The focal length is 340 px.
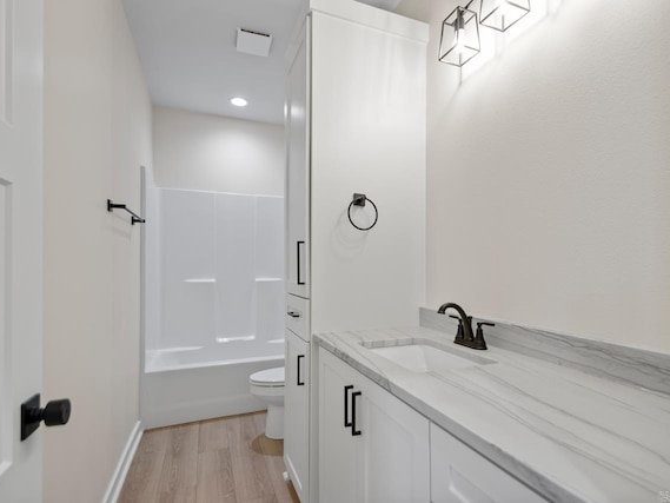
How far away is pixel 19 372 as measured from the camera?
60 cm

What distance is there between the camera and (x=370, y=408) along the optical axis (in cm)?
104

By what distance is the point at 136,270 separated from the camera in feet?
7.72

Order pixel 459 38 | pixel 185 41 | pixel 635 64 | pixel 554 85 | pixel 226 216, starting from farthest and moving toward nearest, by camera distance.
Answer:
pixel 226 216 > pixel 185 41 > pixel 459 38 > pixel 554 85 > pixel 635 64

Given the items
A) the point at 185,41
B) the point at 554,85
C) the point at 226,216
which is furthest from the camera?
the point at 226,216

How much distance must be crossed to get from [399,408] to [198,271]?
105 inches

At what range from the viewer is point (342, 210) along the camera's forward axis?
157 centimetres

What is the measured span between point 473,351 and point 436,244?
0.59m

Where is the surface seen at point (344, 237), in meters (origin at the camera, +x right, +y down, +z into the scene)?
(0.04, -0.06, 1.57)

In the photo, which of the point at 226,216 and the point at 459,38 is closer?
the point at 459,38

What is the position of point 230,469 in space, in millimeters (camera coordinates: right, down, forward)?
(-606, 1264, 1996)

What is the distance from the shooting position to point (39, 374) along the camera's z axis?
0.69m

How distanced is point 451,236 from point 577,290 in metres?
0.60

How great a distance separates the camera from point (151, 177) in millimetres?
2974

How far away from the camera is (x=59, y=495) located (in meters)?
1.10

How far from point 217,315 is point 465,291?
2397 mm

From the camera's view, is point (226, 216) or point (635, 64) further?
point (226, 216)

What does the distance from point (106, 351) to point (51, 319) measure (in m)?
0.66

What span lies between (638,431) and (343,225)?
117 centimetres

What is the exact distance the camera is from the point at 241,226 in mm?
3296

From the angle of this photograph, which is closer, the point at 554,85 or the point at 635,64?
the point at 635,64

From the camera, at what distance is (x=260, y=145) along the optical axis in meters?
3.62

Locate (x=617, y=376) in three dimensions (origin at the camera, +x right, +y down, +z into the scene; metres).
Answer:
(0.75, 0.33, 0.89)
